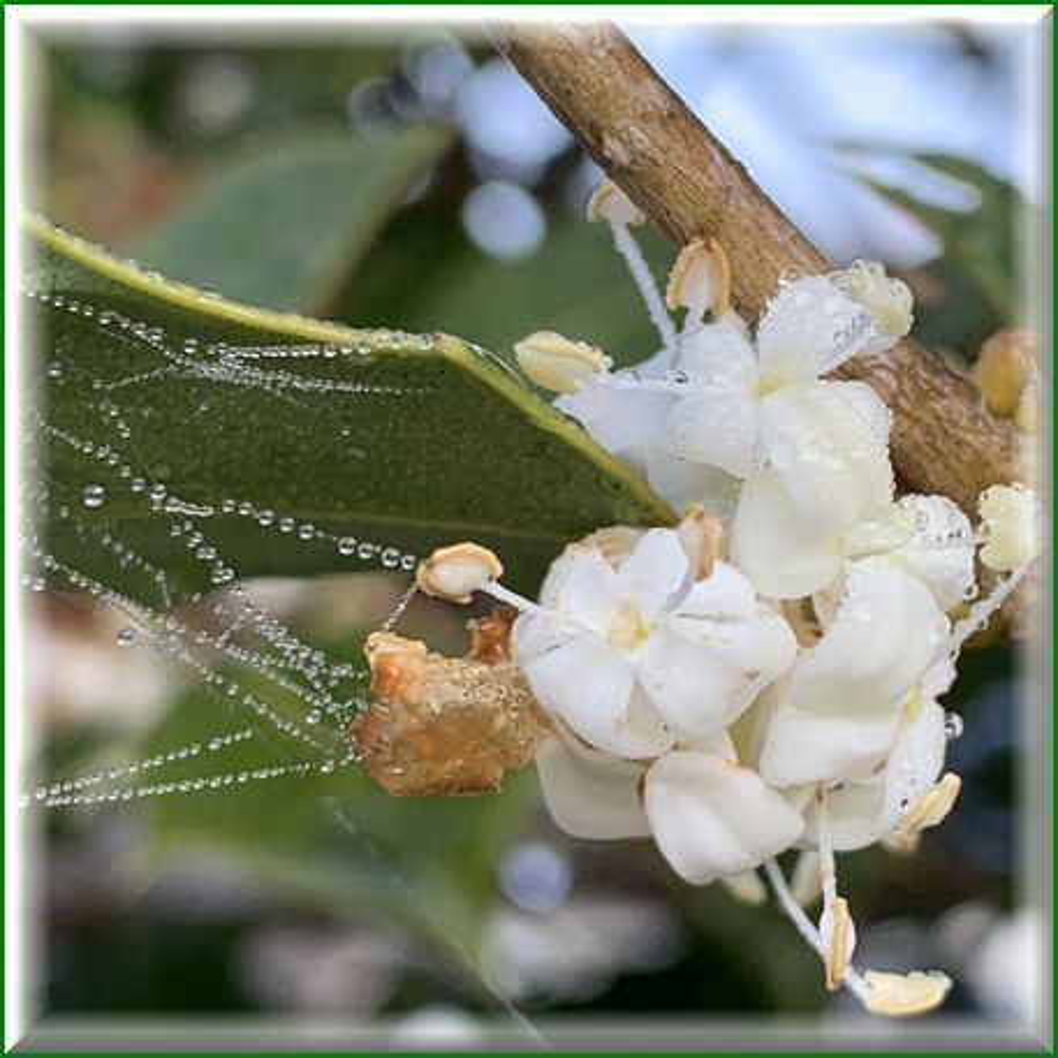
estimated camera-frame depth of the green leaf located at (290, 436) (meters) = 0.065
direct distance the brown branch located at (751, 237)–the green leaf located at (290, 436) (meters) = 0.012
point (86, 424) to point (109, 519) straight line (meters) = 0.003
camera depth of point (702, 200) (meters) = 0.060
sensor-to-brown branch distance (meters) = 0.061
